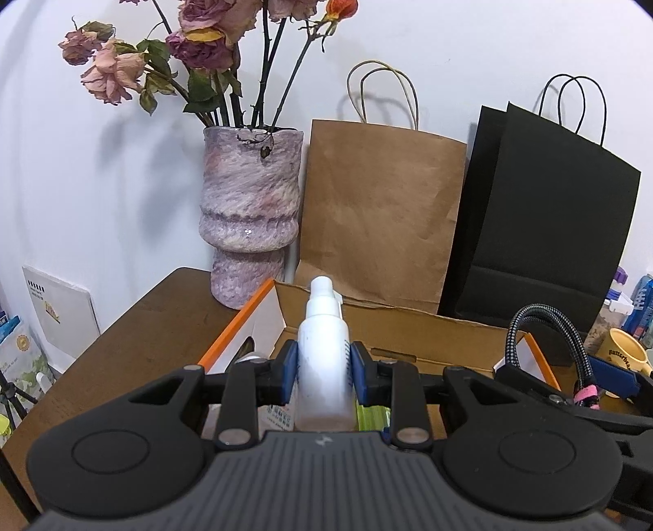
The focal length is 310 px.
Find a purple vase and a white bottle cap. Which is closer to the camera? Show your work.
Purple vase: at (250, 194), depth ≈ 33.2 cm
White bottle cap: at (323, 303), depth ≈ 17.3 cm
Compare the depths: 17.3 < 33.2
Closer to the camera: white bottle cap
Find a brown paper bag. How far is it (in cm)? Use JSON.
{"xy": [382, 198], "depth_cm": 37.4}
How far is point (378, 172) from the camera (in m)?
0.37
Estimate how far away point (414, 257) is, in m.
0.39
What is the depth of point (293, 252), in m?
0.47
